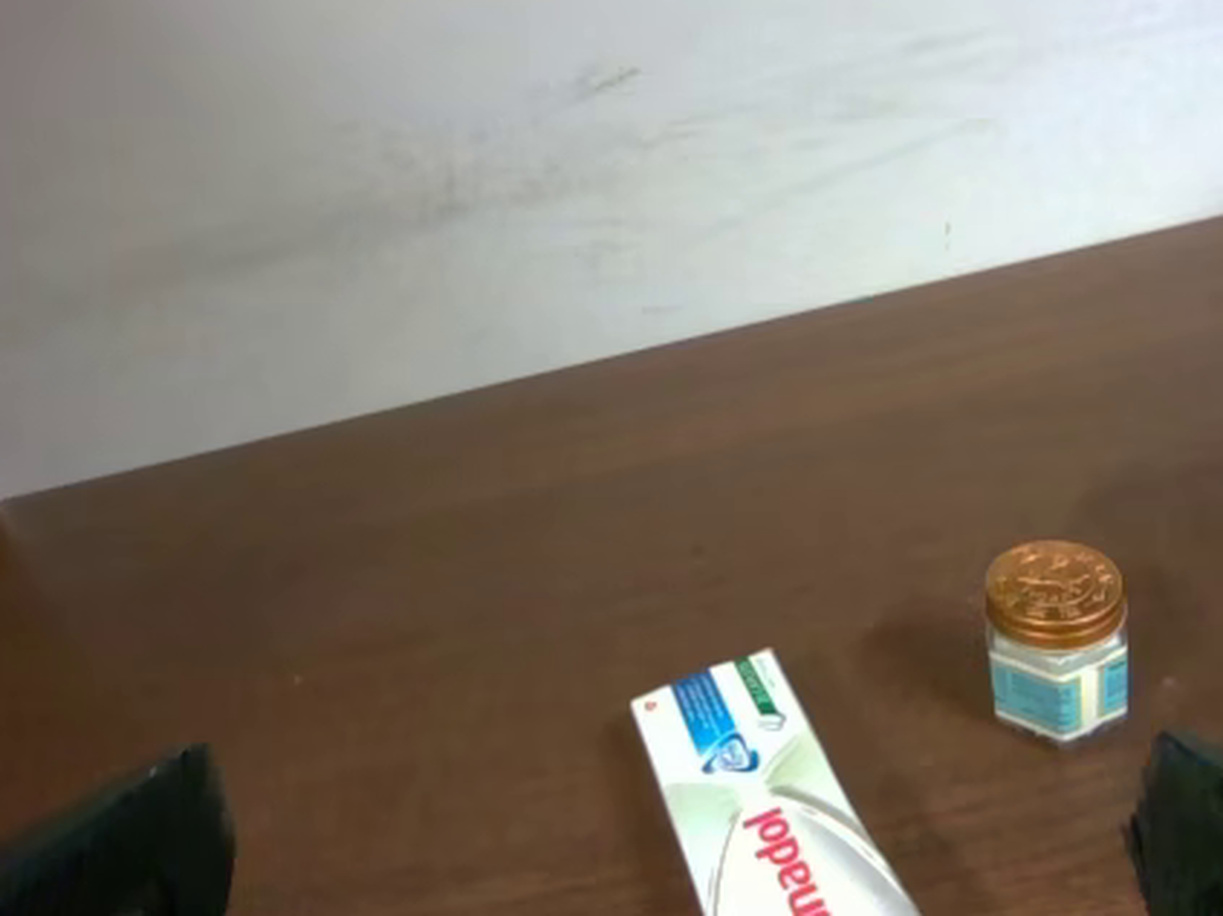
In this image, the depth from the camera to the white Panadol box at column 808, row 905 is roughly 23.4 centimeters.
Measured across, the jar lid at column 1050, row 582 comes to 3.8 centimeters.
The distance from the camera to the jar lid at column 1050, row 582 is 27.8 centimeters.
